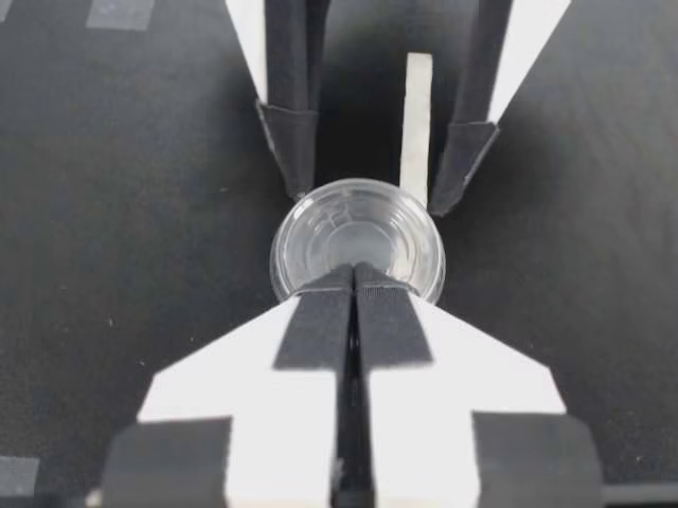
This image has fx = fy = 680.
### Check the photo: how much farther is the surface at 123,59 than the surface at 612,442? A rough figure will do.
Depth difference is 5 cm.

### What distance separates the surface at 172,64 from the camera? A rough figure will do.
24 cm, roughly.

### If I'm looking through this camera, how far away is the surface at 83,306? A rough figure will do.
It's 20 cm away.

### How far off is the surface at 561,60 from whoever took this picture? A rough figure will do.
24 cm, roughly.

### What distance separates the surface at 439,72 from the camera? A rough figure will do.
The depth is 24 cm.

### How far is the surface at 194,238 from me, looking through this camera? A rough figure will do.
That's 21 cm.

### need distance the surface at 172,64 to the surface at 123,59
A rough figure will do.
Approximately 2 cm.

